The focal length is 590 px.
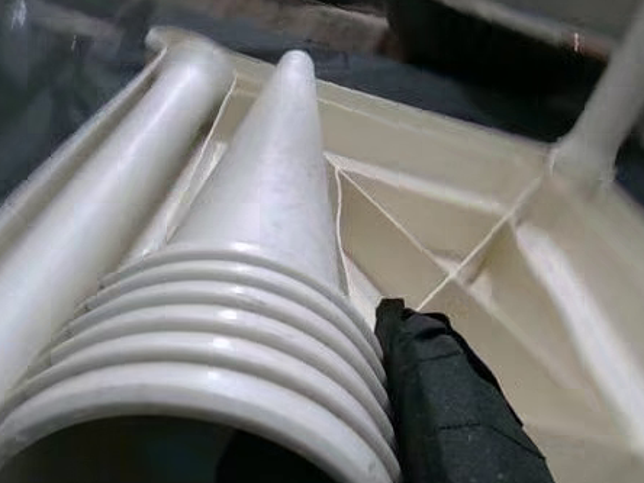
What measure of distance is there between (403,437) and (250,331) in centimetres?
2.2

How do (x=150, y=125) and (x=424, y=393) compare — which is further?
(x=150, y=125)

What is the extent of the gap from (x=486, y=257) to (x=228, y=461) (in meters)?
0.244

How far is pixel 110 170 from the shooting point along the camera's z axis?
0.697 feet

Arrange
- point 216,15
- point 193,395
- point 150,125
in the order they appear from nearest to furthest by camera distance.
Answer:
1. point 193,395
2. point 150,125
3. point 216,15

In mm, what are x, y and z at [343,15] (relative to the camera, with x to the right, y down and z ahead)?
(35, -376, 999)

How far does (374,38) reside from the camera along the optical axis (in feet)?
3.338

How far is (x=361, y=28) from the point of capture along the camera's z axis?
101.0 centimetres

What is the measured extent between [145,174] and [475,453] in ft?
0.627

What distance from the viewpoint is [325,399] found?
2.37 inches

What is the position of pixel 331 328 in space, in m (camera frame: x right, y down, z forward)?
(0.001, 0.010, 0.069)

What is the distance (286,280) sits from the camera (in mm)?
70

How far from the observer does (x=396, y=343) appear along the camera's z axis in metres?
0.082

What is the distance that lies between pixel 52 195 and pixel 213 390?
0.163 metres

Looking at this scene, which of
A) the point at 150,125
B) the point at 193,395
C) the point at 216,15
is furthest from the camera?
the point at 216,15

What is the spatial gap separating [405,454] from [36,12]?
1.597 feet

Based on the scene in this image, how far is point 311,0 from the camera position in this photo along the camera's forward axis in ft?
3.242

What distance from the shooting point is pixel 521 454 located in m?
0.064

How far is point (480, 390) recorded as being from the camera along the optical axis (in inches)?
2.78

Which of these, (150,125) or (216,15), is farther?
(216,15)

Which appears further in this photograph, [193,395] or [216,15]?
[216,15]

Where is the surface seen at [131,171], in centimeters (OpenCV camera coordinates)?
(-7.1, -2.6, 21.9)
